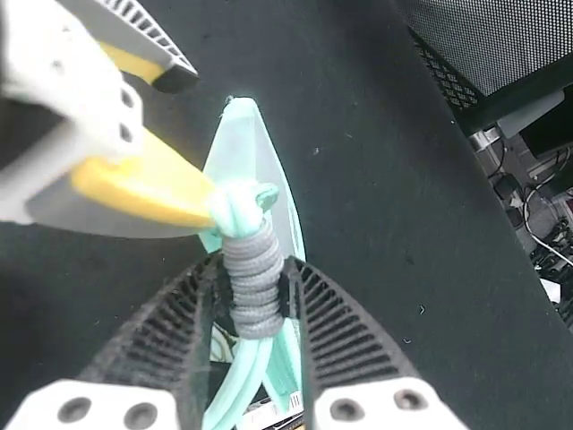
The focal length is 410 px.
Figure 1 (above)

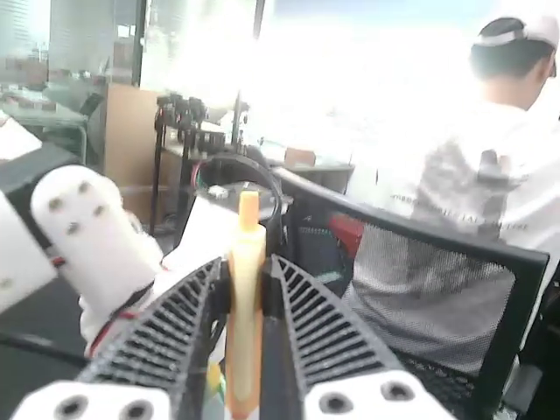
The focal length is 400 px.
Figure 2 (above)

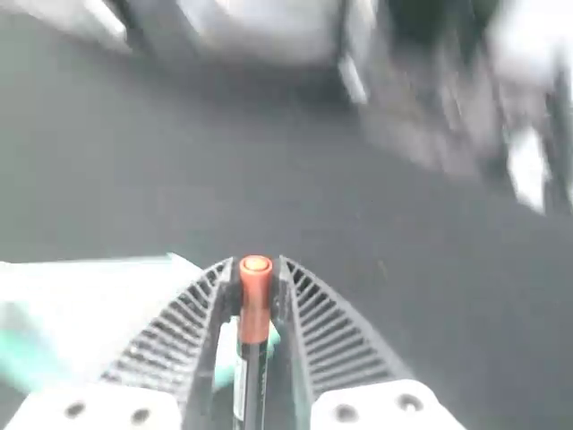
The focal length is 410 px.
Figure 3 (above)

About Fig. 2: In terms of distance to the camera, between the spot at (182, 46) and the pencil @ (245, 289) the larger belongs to the spot at (182, 46).
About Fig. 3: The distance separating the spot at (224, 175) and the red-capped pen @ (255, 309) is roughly 359 mm.
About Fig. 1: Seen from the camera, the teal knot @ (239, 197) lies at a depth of 120 mm.
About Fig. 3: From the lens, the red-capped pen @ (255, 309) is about 130 mm away.
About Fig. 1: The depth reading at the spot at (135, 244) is 322 mm.
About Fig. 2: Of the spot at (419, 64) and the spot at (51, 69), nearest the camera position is the spot at (419, 64).
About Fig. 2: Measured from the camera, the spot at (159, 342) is 91 mm away.
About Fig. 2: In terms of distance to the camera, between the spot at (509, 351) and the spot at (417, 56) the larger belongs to the spot at (417, 56).
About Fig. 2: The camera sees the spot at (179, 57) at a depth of 2863 mm.
